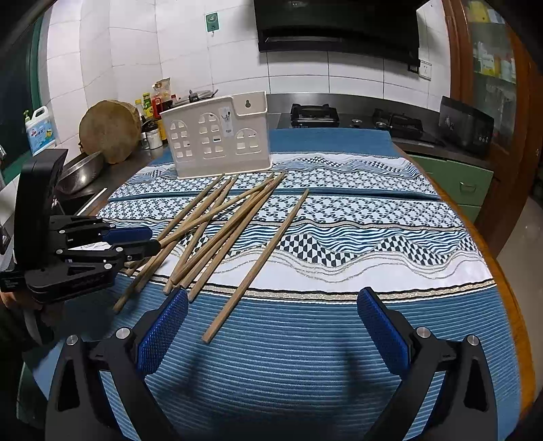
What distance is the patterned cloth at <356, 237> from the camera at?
The camera is 222 mm from the patterned cloth at <356, 237>.
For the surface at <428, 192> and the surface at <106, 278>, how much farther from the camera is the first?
Roughly 148 mm.
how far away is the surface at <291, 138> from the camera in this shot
The depth is 494 mm.
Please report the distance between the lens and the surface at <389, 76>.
About 799 mm.
